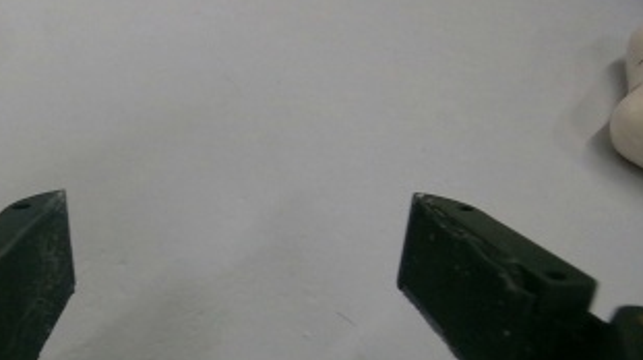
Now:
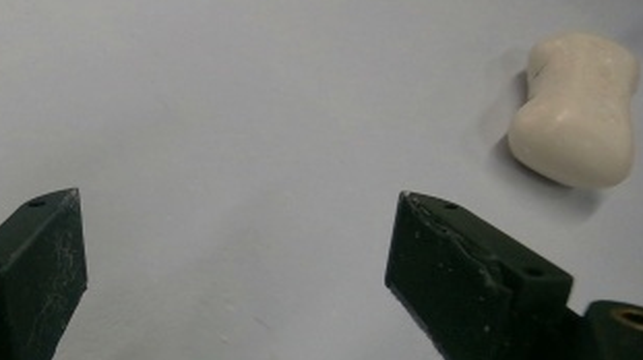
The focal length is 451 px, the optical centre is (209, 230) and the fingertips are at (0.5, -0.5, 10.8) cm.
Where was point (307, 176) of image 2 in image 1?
[384, 167]
